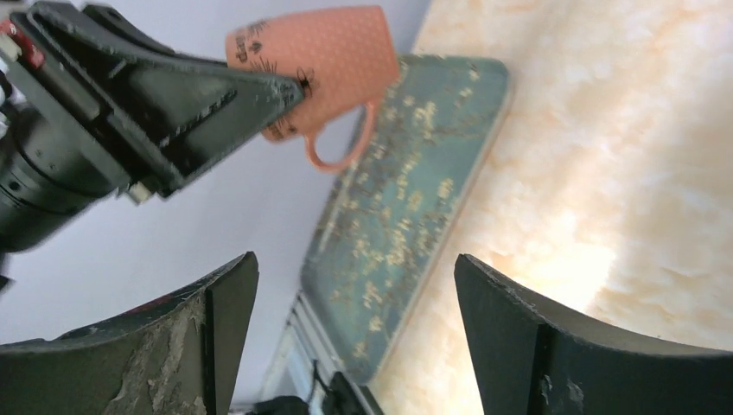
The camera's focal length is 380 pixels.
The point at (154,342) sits 2.9 inches from the camera.
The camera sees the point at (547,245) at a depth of 13.4 inches.
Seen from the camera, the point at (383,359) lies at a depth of 19.1 inches.
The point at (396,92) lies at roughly 23.7 inches from the camera.
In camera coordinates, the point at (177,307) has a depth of 3.5 inches.
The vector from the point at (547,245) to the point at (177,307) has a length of 12.9 inches.
